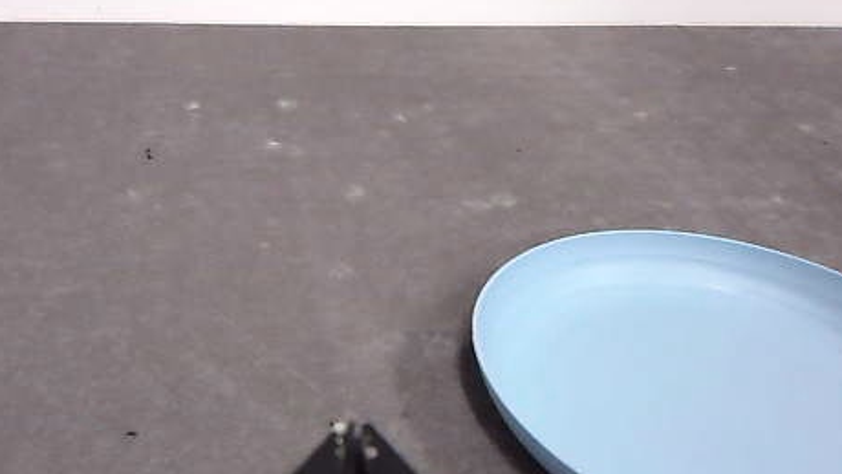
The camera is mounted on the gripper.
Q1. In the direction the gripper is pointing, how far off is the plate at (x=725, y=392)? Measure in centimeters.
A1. about 18.1 cm

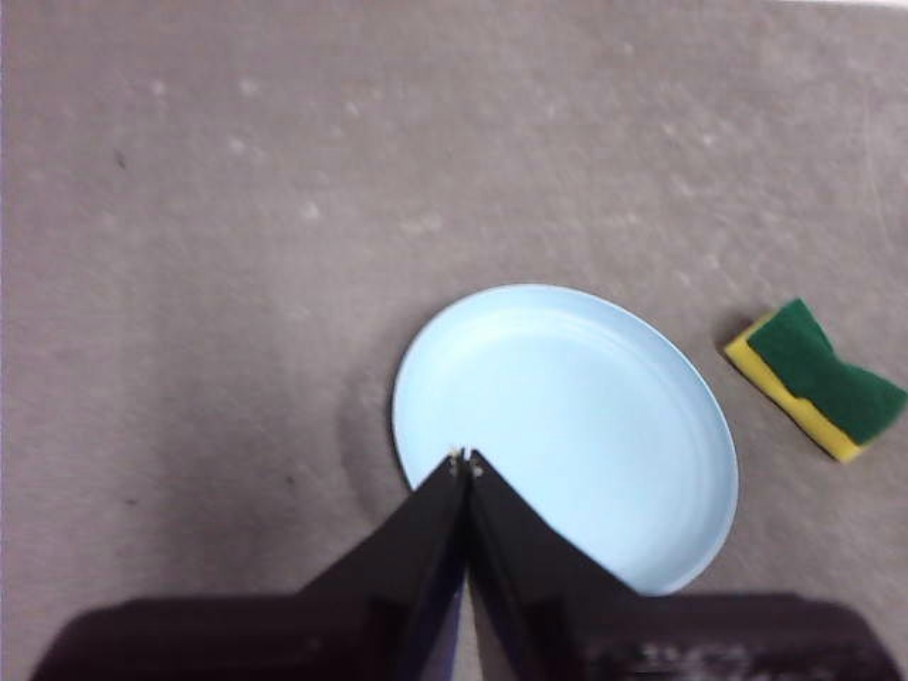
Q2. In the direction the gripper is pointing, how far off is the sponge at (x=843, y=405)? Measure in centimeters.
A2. about 26.3 cm

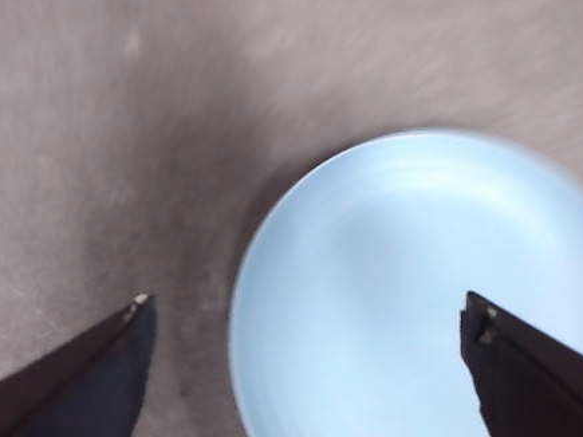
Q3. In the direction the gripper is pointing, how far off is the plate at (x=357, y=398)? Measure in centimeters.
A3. about 11.8 cm

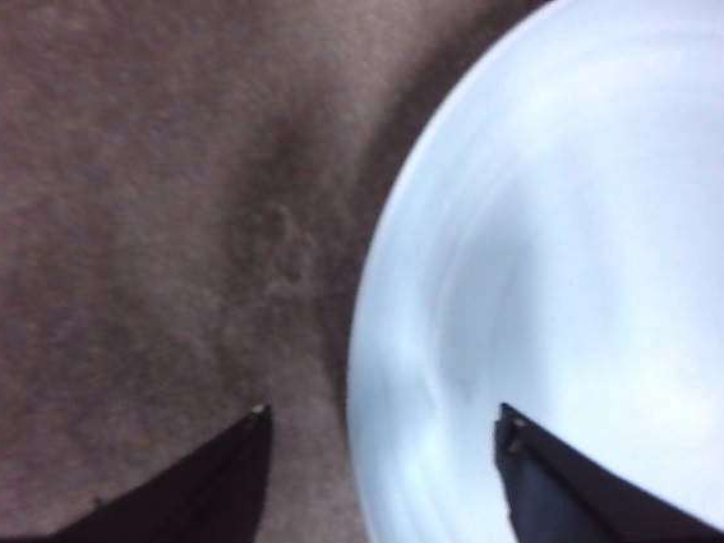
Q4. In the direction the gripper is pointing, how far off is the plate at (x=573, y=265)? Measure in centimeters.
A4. about 3.1 cm

